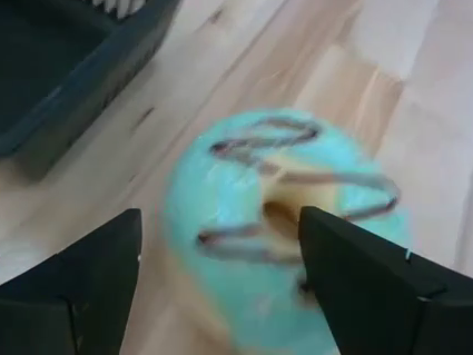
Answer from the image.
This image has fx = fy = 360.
Straight-line range from the fingertips to the green donut @ x=285, y=222: 2.0 cm.
